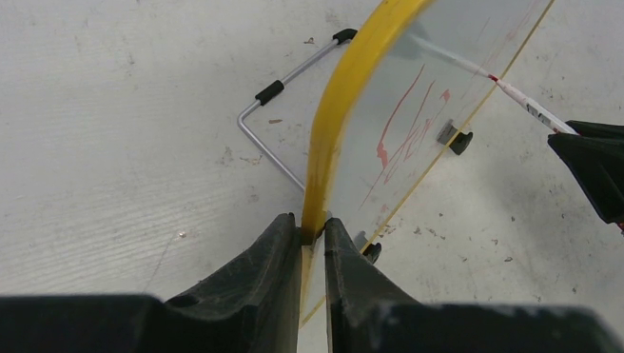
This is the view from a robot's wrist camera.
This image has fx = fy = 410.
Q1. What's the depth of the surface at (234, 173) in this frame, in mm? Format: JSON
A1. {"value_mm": 343}

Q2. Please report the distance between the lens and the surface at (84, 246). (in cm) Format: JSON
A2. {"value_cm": 29.3}

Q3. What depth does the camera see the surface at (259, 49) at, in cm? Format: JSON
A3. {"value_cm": 37.7}

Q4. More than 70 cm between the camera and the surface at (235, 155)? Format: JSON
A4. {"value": false}

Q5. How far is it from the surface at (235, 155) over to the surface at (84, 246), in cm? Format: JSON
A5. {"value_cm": 12.9}

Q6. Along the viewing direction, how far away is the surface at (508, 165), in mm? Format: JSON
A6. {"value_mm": 450}

